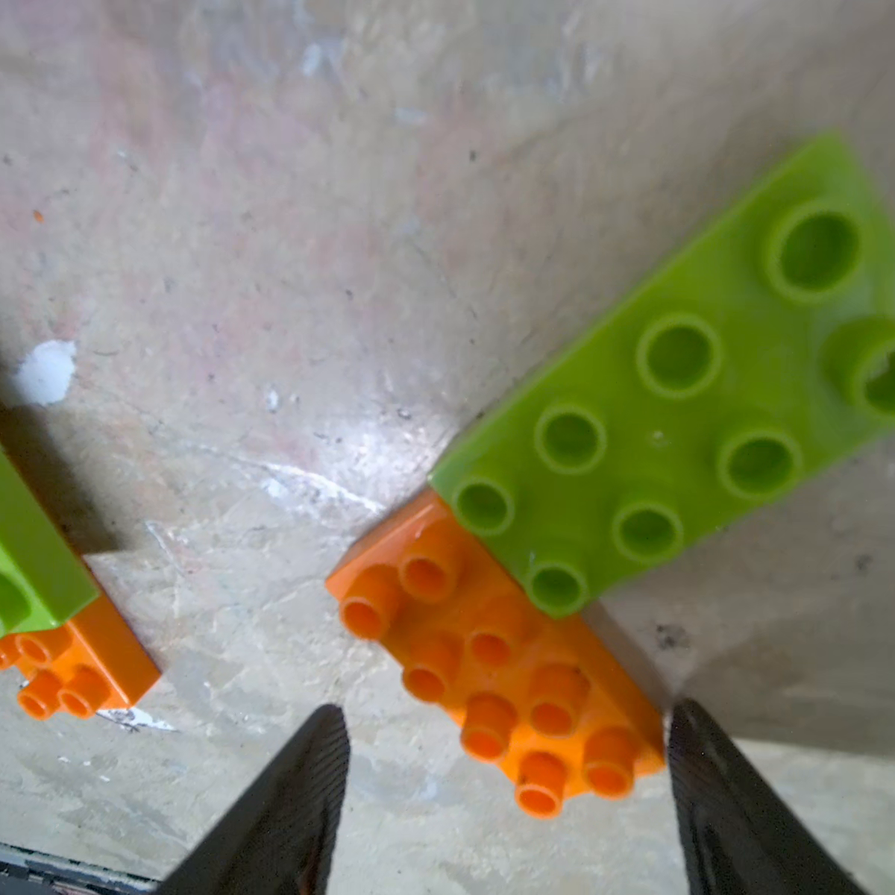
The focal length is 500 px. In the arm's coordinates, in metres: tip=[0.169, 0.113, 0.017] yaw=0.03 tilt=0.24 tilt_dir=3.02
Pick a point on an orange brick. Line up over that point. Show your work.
Orange brick: pixel (538, 694)
Spot straight below the gripper: (506, 733)
Error right in the image: about 0.005 m
Error up in the image: about 0.015 m
Image right, in the arm's axes = (cos(yaw), sin(yaw)) = (cos(0.03), sin(0.03)) = (1.000, 0.030)
Image up, in the arm's axes = (-sin(yaw), cos(yaw)) = (-0.030, 1.000)
Move = error right * image right + error up * image up = 0.005 * (1.000, 0.030) + 0.015 * (-0.030, 1.000) = (0.005, 0.015) m
New position = tip + move = (0.169, 0.113) + (0.005, 0.015) = (0.174, 0.128) m
Distance to move = sqrt(0.005^2 + 0.015^2) = 0.016 m
Lined up already (within 0.02 m)? 0.016 < 0.02, so yes
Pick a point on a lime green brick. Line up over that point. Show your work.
Lime green brick: pixel (787, 343)
Spot straight below the gripper: (506, 733)
Error right in the image: about 0.032 m
Error up in the image: about 0.072 m
Image right, in the arm's axes = (cos(yaw), sin(yaw)) = (cos(0.03), sin(0.03)) = (1.000, 0.030)
Image up, in the arm's axes = (-sin(yaw), cos(yaw)) = (-0.030, 1.000)
Move = error right * image right + error up * image up = 0.032 * (1.000, 0.030) + 0.072 * (-0.030, 1.000) = (0.030, 0.073) m
New position = tip + move = (0.169, 0.113) + (0.030, 0.073) = (0.199, 0.186) m
Distance to move = sqrt(0.030^2 + 0.073^2) = 0.079 m
Lined up already (within 0.02 m)? 0.079 >= 0.02, so no
